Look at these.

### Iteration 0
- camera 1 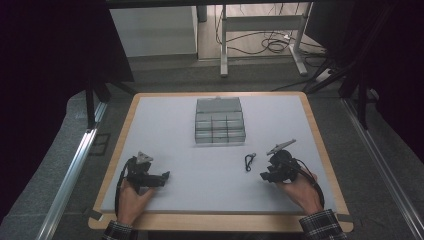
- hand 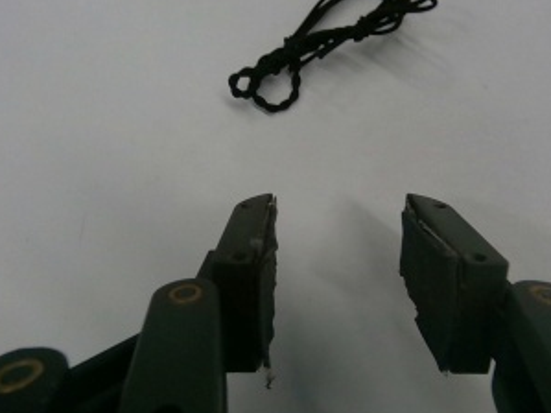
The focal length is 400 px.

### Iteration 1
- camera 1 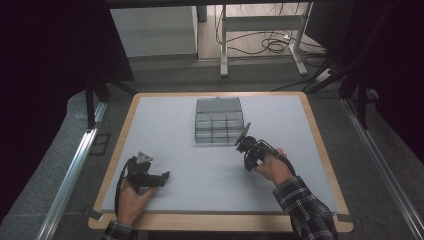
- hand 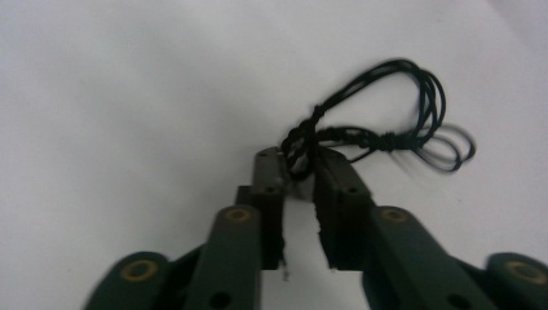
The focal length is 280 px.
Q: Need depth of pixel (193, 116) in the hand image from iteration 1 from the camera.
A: ~11 cm
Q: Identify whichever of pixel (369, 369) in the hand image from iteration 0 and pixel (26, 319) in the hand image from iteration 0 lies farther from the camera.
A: pixel (26, 319) in the hand image from iteration 0
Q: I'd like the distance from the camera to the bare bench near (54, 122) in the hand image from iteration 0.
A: ~15 cm
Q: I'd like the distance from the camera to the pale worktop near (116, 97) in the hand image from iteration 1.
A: ~11 cm
